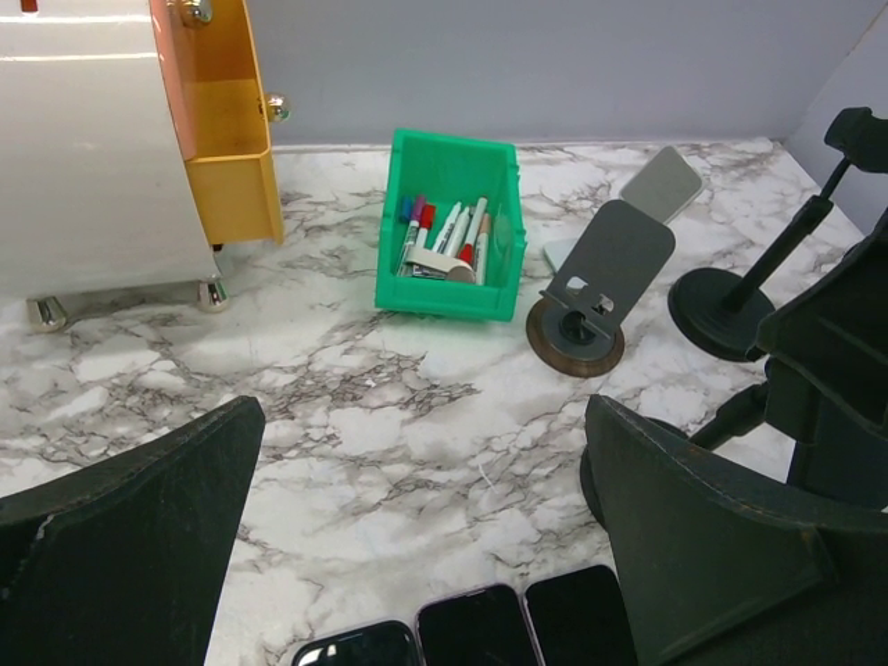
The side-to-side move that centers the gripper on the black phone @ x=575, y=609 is 3.6 inches right.
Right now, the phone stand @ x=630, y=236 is 13.1 inches from the gripper tips.
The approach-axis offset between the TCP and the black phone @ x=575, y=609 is 0.5 inches.
